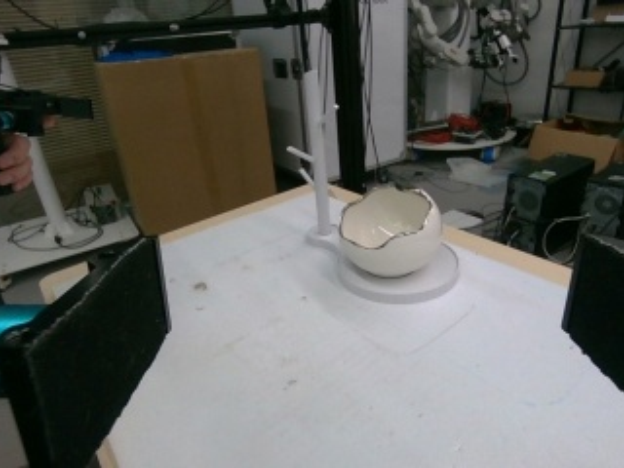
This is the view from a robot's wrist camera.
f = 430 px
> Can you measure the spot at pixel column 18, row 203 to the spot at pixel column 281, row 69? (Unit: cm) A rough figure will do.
About 174 centimeters apart.
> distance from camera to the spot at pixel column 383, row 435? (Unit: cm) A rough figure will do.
It's 36 centimeters away.
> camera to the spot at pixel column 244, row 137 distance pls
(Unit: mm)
2155 millimeters, roughly.
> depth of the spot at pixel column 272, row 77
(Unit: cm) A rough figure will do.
It's about 250 centimeters away.
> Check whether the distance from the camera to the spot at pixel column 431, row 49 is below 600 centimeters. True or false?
True.
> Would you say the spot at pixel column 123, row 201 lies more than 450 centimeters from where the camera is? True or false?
False.
